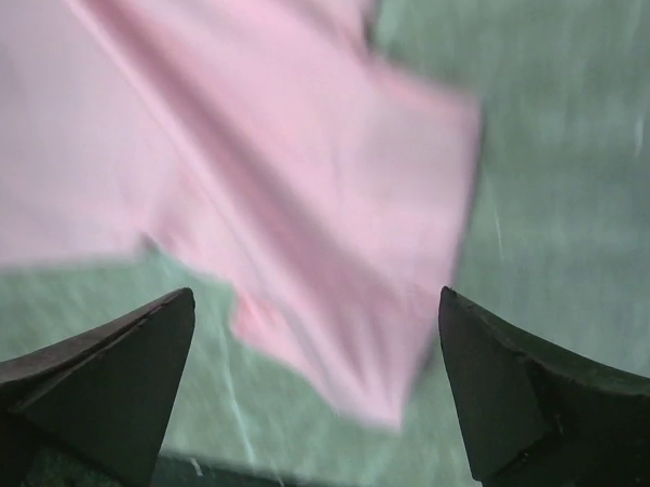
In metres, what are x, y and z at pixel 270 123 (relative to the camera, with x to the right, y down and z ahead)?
(-0.036, -0.078, 0.278)

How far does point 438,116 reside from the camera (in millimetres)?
252

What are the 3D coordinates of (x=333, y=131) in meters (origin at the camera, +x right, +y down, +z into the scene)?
(0.005, -0.071, 0.270)

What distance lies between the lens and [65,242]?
34.3 cm

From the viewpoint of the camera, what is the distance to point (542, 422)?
2.93 inches

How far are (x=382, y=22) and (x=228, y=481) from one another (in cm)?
37.2

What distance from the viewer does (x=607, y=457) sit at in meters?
0.058

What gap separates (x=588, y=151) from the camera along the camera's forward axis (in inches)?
9.36

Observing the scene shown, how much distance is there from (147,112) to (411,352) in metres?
0.249

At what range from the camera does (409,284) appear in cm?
28.1

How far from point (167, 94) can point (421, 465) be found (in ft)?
1.063

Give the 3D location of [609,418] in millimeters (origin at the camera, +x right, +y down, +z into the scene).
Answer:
(39, 24, 56)

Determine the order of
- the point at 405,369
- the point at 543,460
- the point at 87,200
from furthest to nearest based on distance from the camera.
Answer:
the point at 87,200, the point at 405,369, the point at 543,460

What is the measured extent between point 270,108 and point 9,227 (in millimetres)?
253

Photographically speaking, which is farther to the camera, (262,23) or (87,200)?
(87,200)

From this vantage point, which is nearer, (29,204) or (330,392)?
(330,392)

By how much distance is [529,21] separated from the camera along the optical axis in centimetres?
23.0

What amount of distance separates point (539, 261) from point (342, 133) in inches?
5.73

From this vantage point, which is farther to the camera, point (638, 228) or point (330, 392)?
point (330, 392)

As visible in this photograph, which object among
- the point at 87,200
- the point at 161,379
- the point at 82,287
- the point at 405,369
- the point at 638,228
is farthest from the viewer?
the point at 82,287

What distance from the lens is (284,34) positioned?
10.34 inches

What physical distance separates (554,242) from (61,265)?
37.1 centimetres

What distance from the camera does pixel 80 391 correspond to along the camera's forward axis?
0.272 ft
